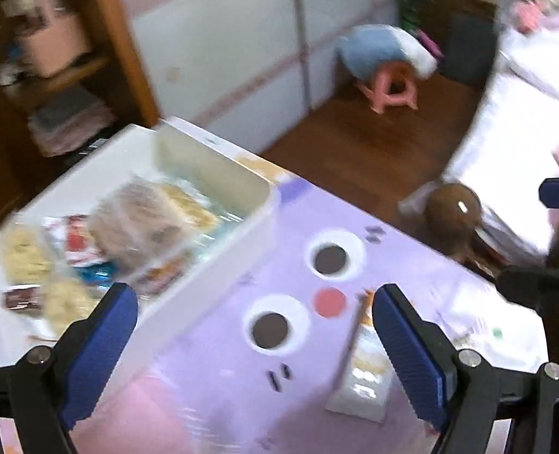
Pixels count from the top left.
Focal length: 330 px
Of the spot at (443, 147) and the spot at (506, 151), which one is farther from the camera?
=> My answer is the spot at (443, 147).
From where this photo was taken, how far away is the spot at (46, 308)?
=> Somewhere near 28.9 cm.
Which is nearer to the camera, would you say: the spot at (469, 297) or the spot at (226, 68)?
=> It looks like the spot at (469, 297) is nearer.
What is the depth value of the spot at (352, 282)?
=> The camera is 34.2 cm from the spot at (352, 282).
From where this photo was taken, how far away is the spot at (57, 9)?
=> Close to 61.7 cm.
distance the spot at (57, 9) and the spot at (46, 308)
=> Roughly 84.3 cm.
